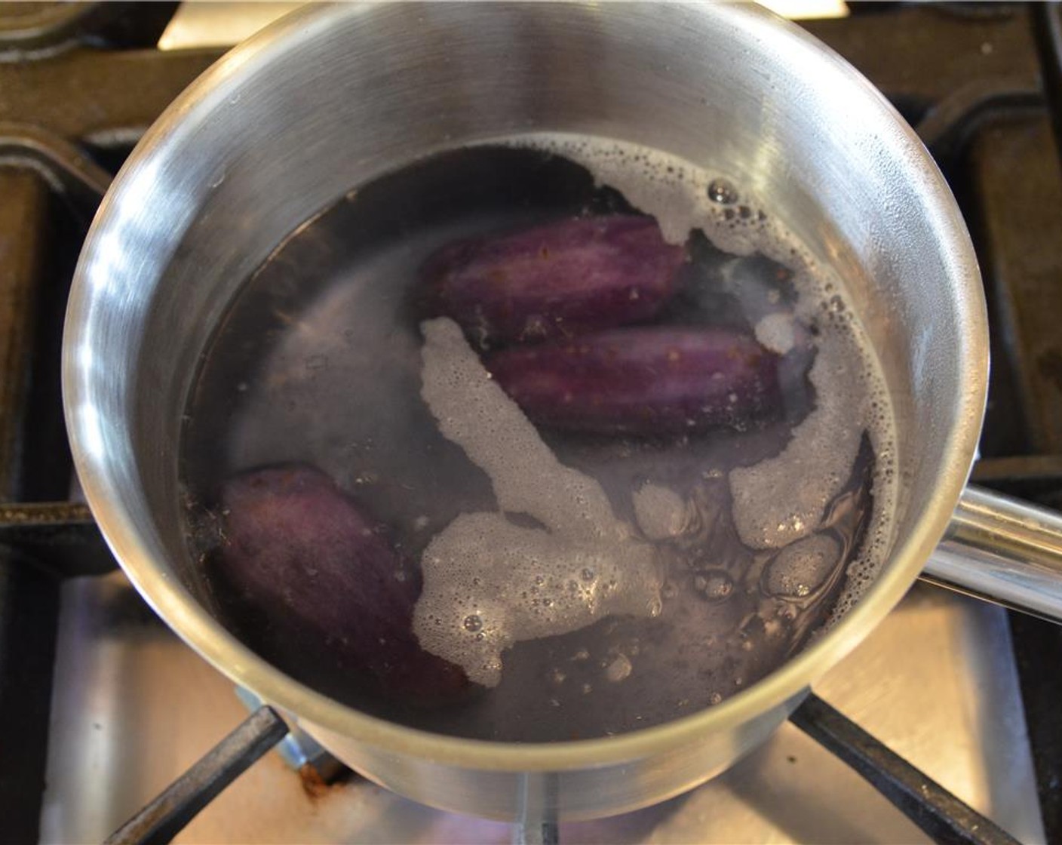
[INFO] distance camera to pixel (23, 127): 42.7 cm
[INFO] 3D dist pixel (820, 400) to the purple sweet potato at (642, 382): 4.3 cm
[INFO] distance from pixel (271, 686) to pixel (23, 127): 19.2 cm
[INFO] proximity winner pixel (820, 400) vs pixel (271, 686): Pixel (271, 686)
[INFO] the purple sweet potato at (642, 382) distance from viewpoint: 40.1 cm
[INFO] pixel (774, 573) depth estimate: 38.2 cm
